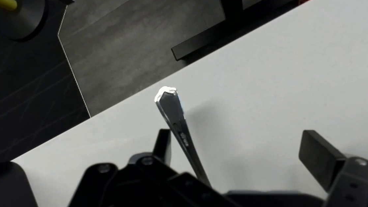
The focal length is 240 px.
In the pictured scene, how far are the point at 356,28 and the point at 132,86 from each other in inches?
44.55

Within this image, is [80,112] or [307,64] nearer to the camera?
[307,64]

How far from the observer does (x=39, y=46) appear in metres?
1.418

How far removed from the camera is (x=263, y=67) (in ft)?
0.688

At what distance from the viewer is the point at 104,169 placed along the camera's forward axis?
106mm

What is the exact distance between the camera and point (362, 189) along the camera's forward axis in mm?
86

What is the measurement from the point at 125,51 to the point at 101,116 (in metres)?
1.069

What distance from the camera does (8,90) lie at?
4.860 ft

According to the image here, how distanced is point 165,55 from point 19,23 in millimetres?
901

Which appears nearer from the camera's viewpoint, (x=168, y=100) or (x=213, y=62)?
(x=168, y=100)

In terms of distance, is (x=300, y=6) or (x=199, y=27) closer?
(x=300, y=6)

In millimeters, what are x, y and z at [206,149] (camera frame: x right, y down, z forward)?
(20, 42, 220)

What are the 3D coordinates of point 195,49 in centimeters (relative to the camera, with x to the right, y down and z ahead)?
(5.2, -23.8, 107.4)

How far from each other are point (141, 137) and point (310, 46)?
0.172 meters

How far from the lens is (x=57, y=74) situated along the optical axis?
54.39 inches

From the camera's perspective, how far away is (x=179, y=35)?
1178 millimetres

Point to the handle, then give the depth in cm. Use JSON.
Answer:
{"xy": [181, 132], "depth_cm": 18.2}

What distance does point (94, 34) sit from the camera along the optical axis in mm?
1314
